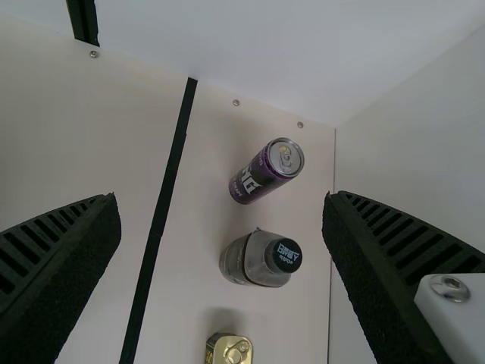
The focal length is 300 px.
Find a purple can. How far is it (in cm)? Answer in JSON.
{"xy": [265, 171], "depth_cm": 38.5}
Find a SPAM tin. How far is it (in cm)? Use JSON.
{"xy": [228, 349], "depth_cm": 38.7}
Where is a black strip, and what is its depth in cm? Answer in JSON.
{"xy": [163, 205], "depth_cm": 46.1}
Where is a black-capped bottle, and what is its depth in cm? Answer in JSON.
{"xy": [261, 258], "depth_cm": 34.3}
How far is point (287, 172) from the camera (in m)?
0.381
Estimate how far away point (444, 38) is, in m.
0.409
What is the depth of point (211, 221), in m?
0.480
